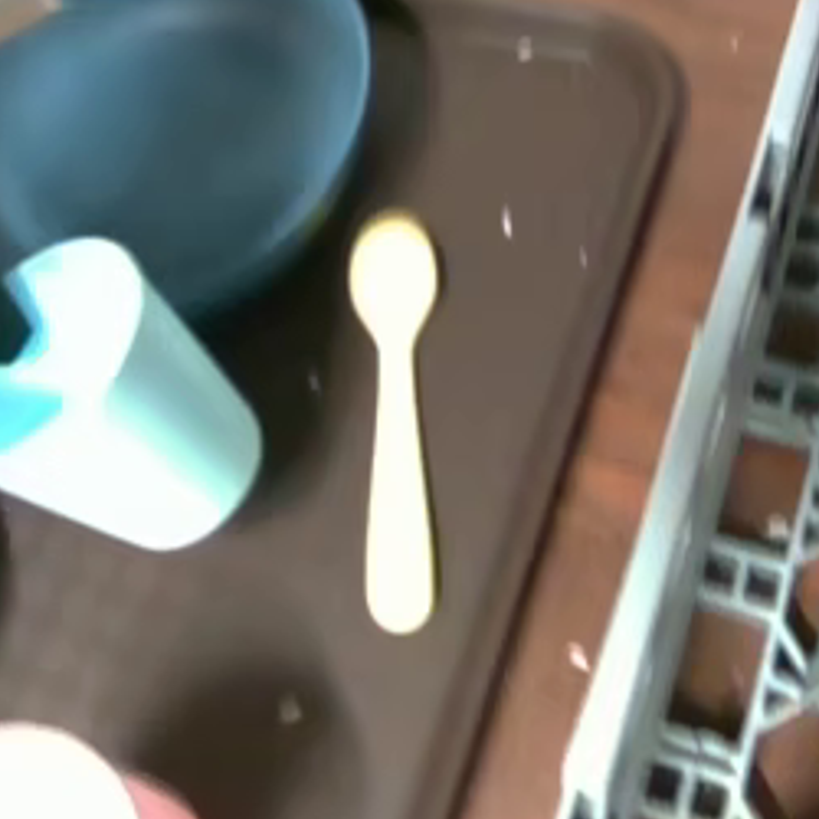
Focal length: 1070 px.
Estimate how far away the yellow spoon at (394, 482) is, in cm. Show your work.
Real size: about 16.1 cm
Endpoints: (394, 214), (394, 630)
Size in the image = 630 - 214 = 416 px
Distance from the camera = focal length * real size / size in the image = 1070 * 16.1 / 416 = 41.4 cm
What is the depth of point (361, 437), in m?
0.39
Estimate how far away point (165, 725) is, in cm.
35.2
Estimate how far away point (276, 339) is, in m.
0.41
